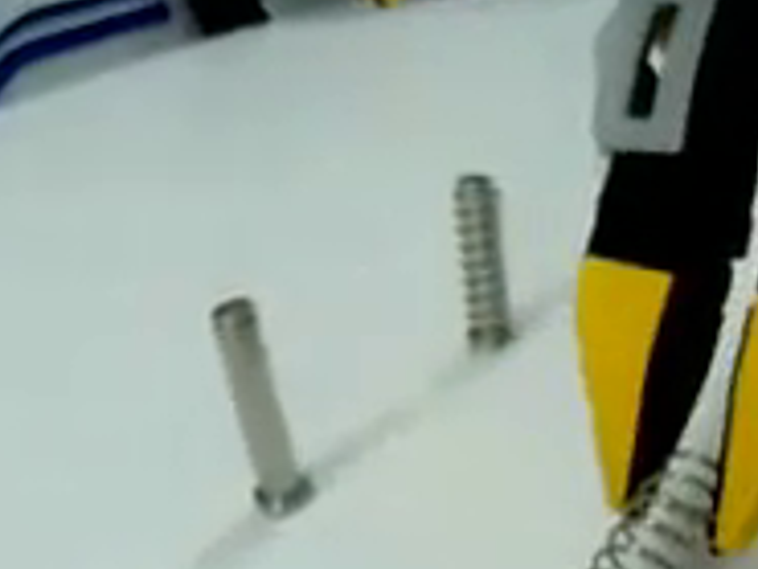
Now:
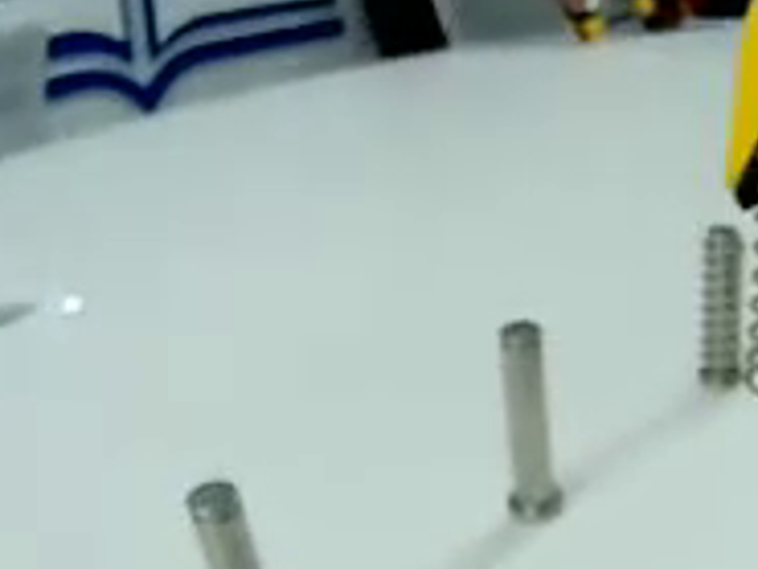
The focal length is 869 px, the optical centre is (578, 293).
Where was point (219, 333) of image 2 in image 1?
[0, 339]
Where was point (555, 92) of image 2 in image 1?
[366, 55]
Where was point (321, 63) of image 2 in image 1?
[145, 49]
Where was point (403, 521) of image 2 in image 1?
[155, 525]
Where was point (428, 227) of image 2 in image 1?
[217, 205]
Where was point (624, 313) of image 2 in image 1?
[403, 277]
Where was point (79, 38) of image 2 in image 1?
out of view
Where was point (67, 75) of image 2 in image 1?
out of view
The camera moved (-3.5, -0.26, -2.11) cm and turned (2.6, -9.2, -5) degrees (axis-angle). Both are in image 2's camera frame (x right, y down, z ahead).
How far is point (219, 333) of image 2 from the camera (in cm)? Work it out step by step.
Same point in image 1: (0, 339)
Lens distortion: too large to triangulate
Depth ≈ 37.8 cm
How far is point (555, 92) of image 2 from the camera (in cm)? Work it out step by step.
Same point in image 1: (366, 55)
Lens distortion: too large to triangulate
Depth ≈ 93.3 cm
